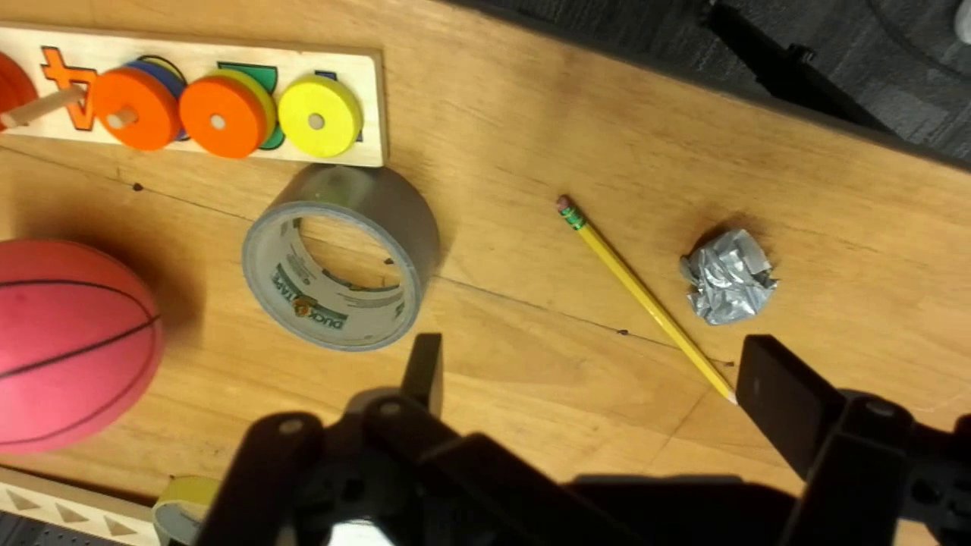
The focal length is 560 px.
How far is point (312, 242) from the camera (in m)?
0.321
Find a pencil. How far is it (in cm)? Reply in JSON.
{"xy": [645, 296], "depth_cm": 30.6}
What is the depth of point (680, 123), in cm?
25.4
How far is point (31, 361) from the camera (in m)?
0.258
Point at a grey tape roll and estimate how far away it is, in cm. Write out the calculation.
Position in the image: (341, 258)
Endpoints: (284, 328), (412, 187)
Span in the image = √((412 − 284)² + (328 − 187)²) = 190 px
Real span ≈ 10.1 cm
Depth = focal length × real span ÷ span in the image = 560 × 10.1 ÷ 190 = 29.8 cm
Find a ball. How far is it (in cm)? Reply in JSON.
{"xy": [72, 345], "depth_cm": 27.0}
